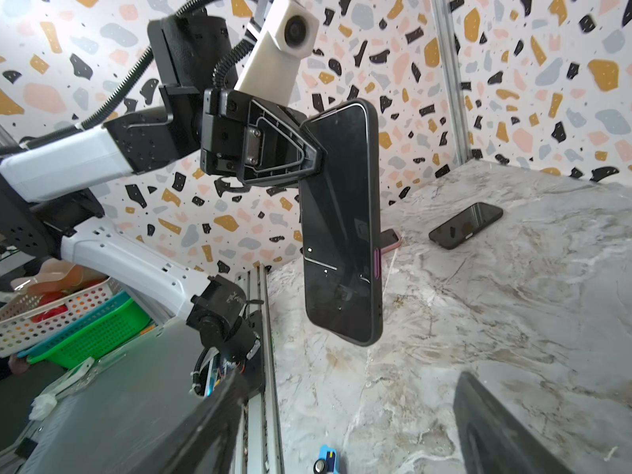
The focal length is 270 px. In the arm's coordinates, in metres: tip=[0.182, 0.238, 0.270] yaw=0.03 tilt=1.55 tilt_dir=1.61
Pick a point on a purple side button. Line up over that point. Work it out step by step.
Purple side button: at (377, 263)
Spot straight below the gripper: below the picture
Offset right in the picture ≈ 0.016 m
Offset up in the picture ≈ 0.079 m
Picture right, in the arm's axes = (cos(yaw), sin(yaw)) = (cos(0.03), sin(0.03)) = (1.000, 0.030)
Picture up, in the arm's axes = (-sin(yaw), cos(yaw)) = (-0.030, 1.000)
Move = offset right × picture right + offset up × picture up = 0.016 × (1.000, 0.030) + 0.079 × (-0.030, 1.000) = (0.014, 0.079) m
Goal = tip + move = (0.182, 0.238) + (0.014, 0.079) = (0.196, 0.317) m
Distance to move = √(0.014² + 0.079²) = 0.080 m
Lined up to begin with (within 0.02 m)? 0.080 ≥ 0.02, so no
